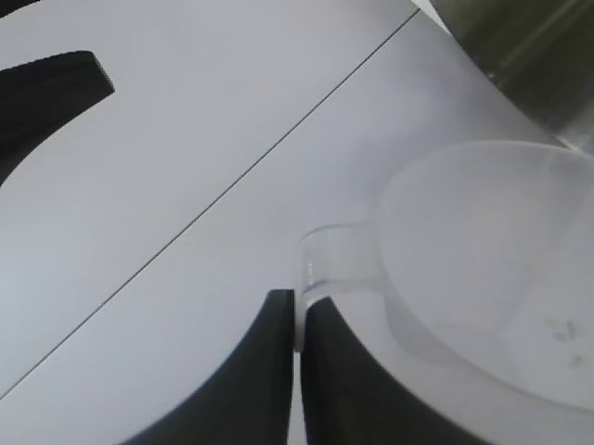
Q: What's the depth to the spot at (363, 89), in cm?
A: 40.8 centimeters
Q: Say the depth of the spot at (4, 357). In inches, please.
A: 15.7 inches
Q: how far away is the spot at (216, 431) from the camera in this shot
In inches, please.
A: 2.5 inches
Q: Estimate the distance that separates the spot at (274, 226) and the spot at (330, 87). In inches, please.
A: 5.3 inches
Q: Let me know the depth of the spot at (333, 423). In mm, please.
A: 66 millimeters
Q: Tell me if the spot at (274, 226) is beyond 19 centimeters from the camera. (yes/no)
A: Yes
